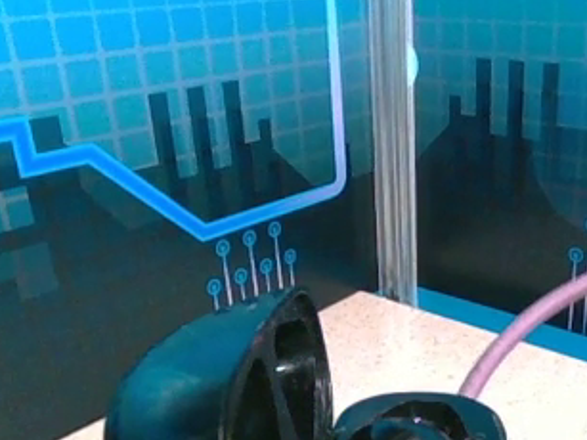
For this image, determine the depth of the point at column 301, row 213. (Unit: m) 0.894 meters
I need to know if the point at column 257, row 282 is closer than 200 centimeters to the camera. yes
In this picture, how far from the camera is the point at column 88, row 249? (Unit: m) 0.720 meters
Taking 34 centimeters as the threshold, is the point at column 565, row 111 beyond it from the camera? yes
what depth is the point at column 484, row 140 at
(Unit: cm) 86.6 centimeters
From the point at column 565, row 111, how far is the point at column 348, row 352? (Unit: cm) 35.4 centimeters
